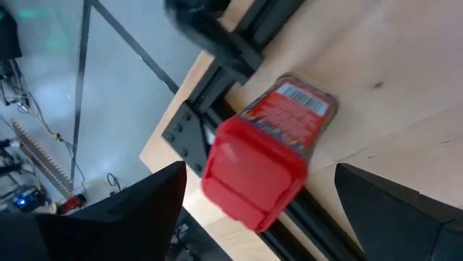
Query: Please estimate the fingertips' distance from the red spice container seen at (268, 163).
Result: 1.1 cm
